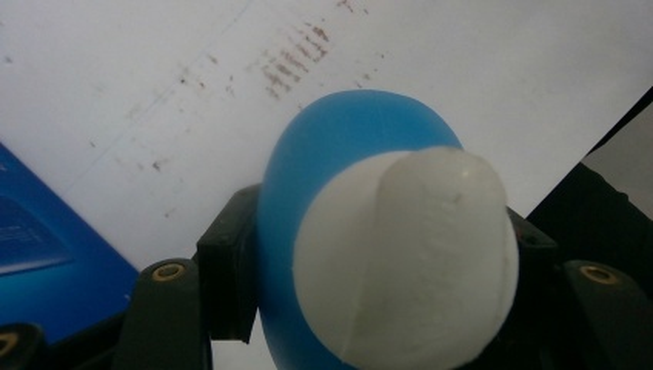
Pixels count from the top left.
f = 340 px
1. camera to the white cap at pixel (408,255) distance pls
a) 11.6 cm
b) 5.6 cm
b)
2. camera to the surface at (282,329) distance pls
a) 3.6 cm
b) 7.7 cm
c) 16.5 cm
b)
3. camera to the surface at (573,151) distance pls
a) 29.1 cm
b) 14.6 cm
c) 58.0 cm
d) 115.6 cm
a)
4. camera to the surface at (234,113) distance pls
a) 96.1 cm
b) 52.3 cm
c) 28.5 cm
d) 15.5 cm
c)
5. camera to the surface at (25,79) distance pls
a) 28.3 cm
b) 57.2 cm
a)
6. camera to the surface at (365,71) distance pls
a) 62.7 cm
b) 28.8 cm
b)
